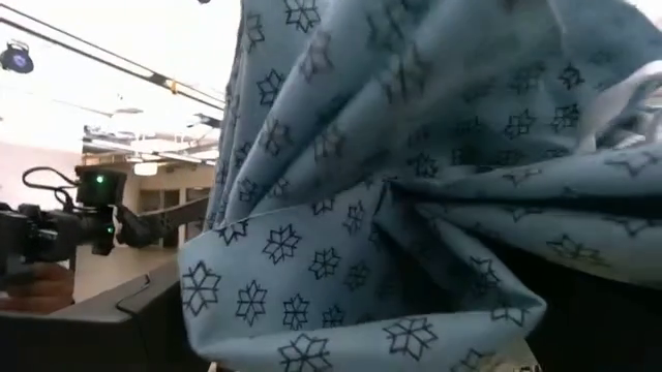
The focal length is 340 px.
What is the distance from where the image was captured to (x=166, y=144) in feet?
10.341

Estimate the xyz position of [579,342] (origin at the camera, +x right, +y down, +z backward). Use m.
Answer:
(0.053, 0.033, -0.071)

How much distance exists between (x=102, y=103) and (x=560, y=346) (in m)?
3.448

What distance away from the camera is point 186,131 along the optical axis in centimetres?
313.7

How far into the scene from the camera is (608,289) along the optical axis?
0.216 feet

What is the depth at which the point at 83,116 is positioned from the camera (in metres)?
2.848

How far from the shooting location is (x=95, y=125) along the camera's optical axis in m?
2.943

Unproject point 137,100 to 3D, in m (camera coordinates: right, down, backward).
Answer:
(-1.671, -0.750, -2.818)

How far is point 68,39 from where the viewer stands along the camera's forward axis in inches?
92.91

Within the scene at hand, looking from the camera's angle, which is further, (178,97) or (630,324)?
(178,97)

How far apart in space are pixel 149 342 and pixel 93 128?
3.625 metres

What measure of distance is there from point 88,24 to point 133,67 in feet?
1.244

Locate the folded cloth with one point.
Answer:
(415, 207)

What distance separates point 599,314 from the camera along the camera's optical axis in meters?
0.067

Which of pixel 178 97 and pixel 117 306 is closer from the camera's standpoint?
pixel 117 306

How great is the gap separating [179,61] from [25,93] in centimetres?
118.7

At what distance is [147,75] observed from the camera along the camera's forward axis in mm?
2652
